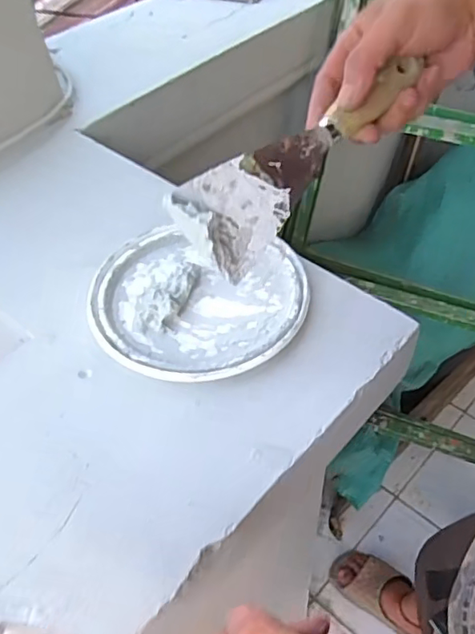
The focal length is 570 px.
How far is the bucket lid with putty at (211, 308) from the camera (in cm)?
46.8
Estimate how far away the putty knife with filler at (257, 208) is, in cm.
38.0
